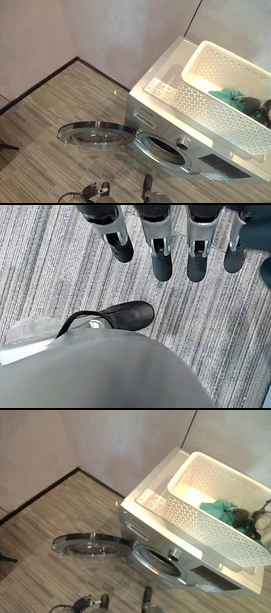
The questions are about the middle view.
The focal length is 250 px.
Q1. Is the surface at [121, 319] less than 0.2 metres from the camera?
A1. No

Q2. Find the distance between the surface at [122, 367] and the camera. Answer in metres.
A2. 0.151 metres

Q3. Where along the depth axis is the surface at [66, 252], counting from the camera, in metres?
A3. 0.574 metres

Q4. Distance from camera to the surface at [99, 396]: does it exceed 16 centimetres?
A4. No

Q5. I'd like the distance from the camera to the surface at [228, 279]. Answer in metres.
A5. 0.560 metres

